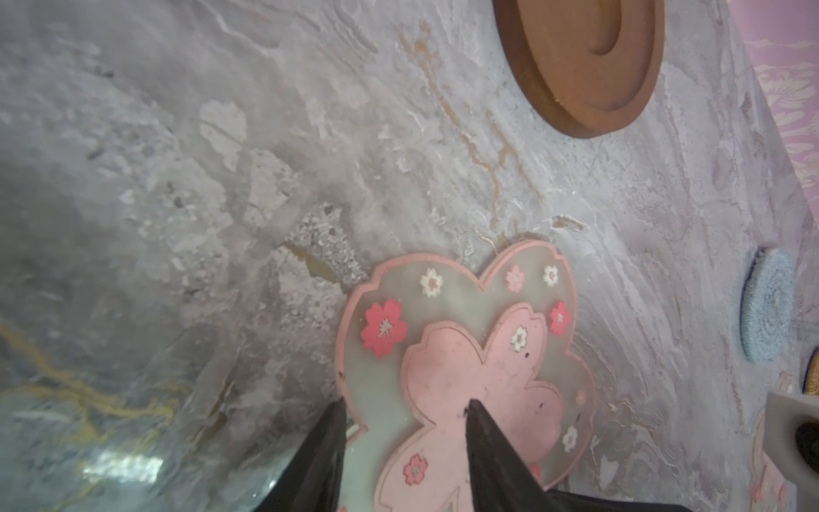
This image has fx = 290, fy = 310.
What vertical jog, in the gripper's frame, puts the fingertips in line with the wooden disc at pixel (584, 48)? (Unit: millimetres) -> It's 106 mm up in the gripper's frame.
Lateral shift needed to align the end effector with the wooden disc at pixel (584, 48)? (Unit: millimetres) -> Roughly 82 mm right.
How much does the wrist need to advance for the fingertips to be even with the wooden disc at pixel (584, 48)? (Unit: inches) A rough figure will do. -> 4 in or so.
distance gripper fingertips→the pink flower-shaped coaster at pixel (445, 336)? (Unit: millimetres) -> About 31 mm straight-line.
